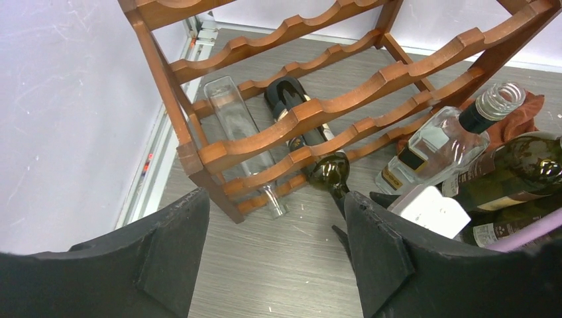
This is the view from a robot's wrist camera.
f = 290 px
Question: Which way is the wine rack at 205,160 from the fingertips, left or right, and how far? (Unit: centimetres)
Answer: 6 to the left

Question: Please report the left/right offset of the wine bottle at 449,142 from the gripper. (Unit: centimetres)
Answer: 19 to the right

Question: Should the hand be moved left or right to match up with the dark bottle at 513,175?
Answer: right

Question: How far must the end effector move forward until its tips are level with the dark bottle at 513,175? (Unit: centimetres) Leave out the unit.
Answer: 11

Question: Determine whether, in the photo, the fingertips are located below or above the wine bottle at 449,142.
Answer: below

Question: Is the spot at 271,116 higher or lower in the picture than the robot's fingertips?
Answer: higher

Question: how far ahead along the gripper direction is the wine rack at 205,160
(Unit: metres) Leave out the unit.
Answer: 0.07

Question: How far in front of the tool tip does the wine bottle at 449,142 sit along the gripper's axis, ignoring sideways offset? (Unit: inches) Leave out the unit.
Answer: 5

